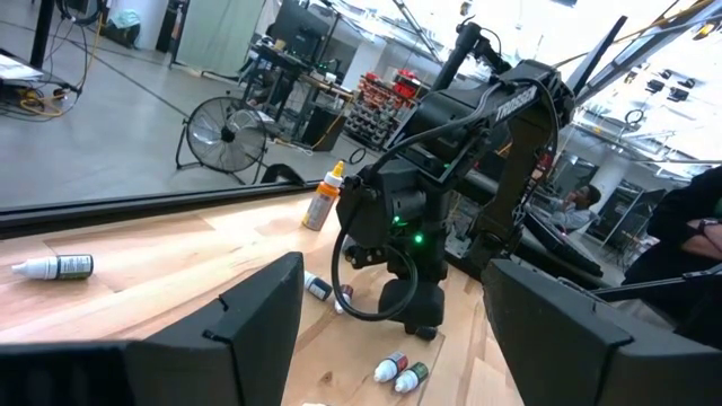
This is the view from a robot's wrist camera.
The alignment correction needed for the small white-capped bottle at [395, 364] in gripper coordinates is 20 millimetres to the right and 217 millimetres down.
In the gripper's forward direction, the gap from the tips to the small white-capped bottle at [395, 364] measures 193 millimetres.
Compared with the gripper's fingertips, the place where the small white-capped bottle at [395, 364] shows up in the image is lower.
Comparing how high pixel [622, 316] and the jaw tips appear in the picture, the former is lower.
